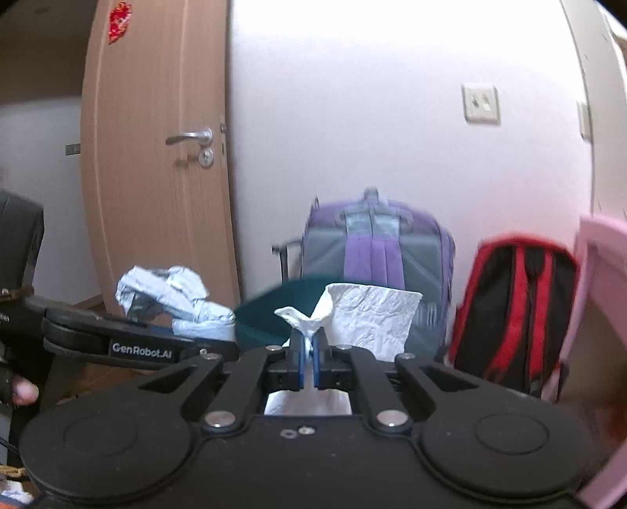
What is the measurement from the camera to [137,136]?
0.833 m

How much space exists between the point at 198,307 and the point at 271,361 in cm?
13.9

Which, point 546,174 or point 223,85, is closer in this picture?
point 546,174

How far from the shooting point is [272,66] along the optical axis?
2.349 ft

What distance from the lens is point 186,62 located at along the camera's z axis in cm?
70.4

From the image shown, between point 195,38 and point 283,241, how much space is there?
752mm

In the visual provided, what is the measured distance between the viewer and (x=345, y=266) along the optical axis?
21.98 inches

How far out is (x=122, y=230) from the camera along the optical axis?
97.8 centimetres

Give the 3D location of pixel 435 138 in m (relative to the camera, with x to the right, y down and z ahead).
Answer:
(0.288, -0.295, 0.581)

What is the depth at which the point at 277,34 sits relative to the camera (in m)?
0.671

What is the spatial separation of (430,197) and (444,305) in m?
0.258

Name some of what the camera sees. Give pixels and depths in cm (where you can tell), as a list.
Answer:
- white paper tissue [372, 317]
- purple backpack [376, 251]: 53.0 cm
- brown door [157, 176]: 85.9 cm

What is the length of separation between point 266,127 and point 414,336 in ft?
2.273

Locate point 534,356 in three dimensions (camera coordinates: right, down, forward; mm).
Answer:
(476, 192, 459)

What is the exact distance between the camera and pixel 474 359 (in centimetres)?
54.4

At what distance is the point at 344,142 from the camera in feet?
2.281

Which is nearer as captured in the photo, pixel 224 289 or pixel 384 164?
pixel 384 164

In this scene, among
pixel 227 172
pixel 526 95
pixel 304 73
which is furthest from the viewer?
pixel 227 172
